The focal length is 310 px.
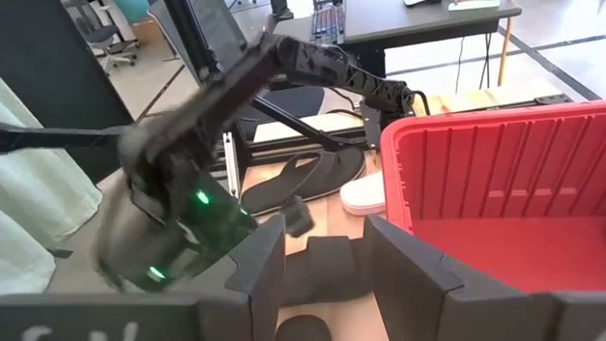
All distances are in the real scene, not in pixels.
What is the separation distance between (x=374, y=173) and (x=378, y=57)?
0.461 metres

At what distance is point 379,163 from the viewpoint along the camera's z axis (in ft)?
2.239

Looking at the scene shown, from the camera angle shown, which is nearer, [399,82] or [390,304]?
[390,304]

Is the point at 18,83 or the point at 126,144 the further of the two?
the point at 18,83

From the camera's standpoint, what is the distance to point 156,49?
4.960 m

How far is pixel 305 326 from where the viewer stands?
0.454 m

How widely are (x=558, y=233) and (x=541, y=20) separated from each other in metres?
3.346

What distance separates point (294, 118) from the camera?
69.4cm

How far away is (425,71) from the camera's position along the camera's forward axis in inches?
106.24

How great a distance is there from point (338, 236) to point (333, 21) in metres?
0.929

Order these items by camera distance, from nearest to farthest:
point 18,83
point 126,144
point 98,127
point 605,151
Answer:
point 126,144 → point 605,151 → point 18,83 → point 98,127

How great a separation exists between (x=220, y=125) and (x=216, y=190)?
0.238 feet

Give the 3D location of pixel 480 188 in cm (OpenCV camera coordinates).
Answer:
(27.8, 2.9, 48.7)

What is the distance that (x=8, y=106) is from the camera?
1683mm

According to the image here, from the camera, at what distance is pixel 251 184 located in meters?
0.731

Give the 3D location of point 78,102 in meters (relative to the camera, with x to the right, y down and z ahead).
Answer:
(-1.479, -0.447, 2.020)

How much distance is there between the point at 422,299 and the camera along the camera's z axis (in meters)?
0.067

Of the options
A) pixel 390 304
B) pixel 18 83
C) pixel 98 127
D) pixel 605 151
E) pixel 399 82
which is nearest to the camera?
pixel 390 304

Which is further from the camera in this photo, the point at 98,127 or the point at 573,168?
the point at 98,127

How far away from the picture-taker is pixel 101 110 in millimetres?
2142

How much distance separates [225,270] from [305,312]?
0.456m

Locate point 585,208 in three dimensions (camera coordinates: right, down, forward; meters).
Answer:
(0.432, 0.058, 0.477)

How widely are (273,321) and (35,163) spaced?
2255mm
